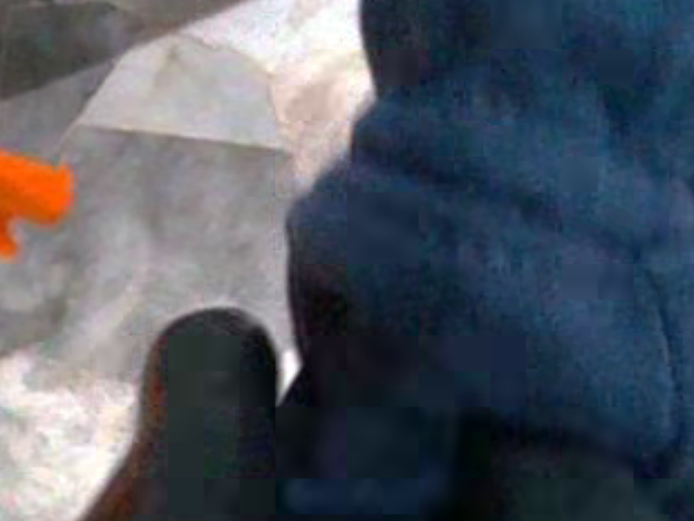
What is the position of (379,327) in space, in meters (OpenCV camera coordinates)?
(0.002, 0.005, 0.071)

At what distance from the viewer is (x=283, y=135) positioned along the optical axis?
0.97m

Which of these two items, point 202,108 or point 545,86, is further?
point 202,108

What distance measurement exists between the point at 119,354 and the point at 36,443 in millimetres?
147

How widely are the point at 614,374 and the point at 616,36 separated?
0.03 meters

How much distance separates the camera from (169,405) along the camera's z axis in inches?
2.69

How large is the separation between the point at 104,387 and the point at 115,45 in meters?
0.42

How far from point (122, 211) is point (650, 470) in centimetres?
100.0

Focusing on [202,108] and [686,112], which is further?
[202,108]

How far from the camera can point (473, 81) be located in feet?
0.24

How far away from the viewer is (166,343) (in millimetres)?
76

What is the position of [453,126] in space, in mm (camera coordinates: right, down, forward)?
(8, -10, 70)

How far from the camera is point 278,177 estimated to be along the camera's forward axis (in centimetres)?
96.0

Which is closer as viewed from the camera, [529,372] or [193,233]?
[529,372]

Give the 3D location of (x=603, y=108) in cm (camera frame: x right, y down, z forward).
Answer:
(2.1, -1.2, 7.5)

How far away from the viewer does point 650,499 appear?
0.210 ft

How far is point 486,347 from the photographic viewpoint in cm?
6.6

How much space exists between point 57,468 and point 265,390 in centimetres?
98.3

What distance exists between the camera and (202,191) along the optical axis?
3.255 feet

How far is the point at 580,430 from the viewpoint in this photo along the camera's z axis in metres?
0.07

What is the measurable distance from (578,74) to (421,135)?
0.01 meters
